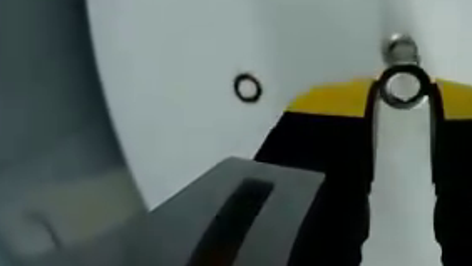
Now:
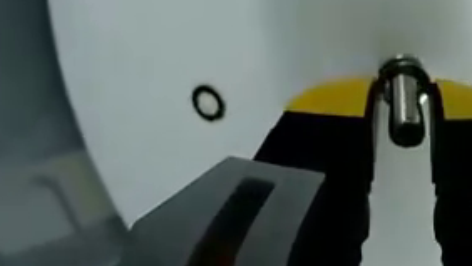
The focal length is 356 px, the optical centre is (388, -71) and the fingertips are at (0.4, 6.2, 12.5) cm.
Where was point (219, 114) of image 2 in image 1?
[256, 97]
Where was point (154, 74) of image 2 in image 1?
[198, 69]
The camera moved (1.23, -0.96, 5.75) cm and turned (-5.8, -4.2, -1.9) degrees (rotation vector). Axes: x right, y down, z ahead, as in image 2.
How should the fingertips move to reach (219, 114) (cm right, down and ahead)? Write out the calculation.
In image 1: (256, 97)
Lens distortion: too large to triangulate
Estimated depth ≈ 13.5 cm
Right of the camera ≈ -7.8 cm
Down from the camera ≈ 8.5 cm
Offset = (right, down, depth) - fingertips = (-7.8, 8.5, 13.5) - (0.4, 6.2, 12.5) = (-8.2, 2.3, 1.0) cm
Would closing now pinch that exact spot? no
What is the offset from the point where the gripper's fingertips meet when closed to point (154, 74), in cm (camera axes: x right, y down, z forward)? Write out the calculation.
In image 1: (198, 69)
Lens distortion: too large to triangulate
Estimated depth ≈ 13.8 cm
Right of the camera ≈ -11.6 cm
Down from the camera ≈ 7.2 cm
Offset = (right, down, depth) - fingertips = (-11.6, 7.2, 13.8) - (0.4, 6.2, 12.5) = (-12.0, 1.0, 1.3) cm
Would closing now pinch that exact spot? no
